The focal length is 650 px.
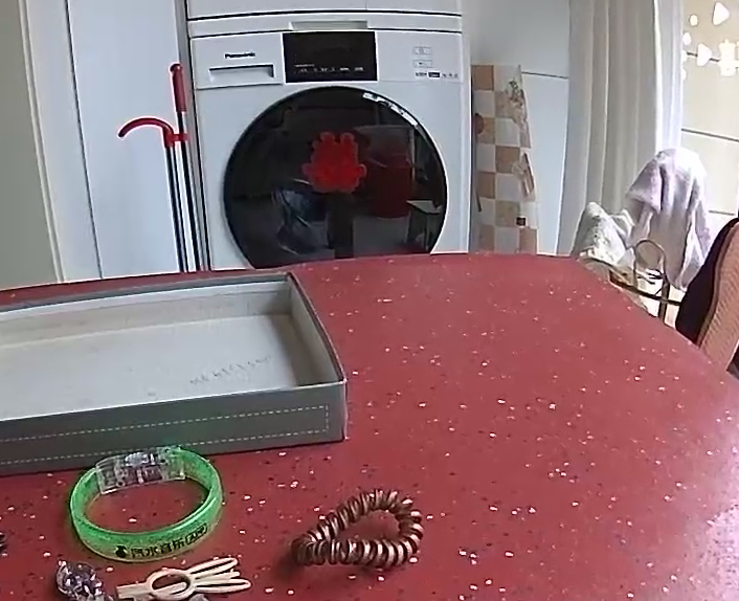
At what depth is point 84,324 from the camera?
497 mm

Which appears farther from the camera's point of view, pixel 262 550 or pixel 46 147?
pixel 46 147

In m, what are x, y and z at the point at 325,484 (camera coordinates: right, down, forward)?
(-0.022, 0.093, 0.317)

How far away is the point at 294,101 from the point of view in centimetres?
134.9

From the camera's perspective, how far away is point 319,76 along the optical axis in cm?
134.1

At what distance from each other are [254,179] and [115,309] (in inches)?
36.63

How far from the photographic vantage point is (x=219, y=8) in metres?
1.258

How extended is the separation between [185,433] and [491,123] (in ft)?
4.355

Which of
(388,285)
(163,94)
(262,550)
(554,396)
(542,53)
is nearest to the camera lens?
(262,550)

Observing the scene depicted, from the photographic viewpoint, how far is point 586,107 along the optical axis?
1.299 metres

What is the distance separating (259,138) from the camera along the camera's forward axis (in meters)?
1.363

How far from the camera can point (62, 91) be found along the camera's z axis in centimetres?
119.3

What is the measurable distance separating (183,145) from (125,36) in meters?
0.366

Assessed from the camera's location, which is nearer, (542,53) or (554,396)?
(554,396)

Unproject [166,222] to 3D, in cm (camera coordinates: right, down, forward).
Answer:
(-45.4, -18.8, 142.4)

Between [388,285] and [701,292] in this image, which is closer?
[388,285]

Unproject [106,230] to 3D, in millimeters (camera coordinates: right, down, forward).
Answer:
(-600, -178, 1411)

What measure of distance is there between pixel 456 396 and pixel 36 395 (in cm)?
28.3

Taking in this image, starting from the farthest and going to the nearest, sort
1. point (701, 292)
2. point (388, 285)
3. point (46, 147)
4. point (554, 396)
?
point (46, 147) → point (701, 292) → point (388, 285) → point (554, 396)

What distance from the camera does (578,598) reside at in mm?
243

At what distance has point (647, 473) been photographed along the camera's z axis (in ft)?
1.085

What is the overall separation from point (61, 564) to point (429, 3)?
136.0cm

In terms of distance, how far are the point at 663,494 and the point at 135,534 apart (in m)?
0.270
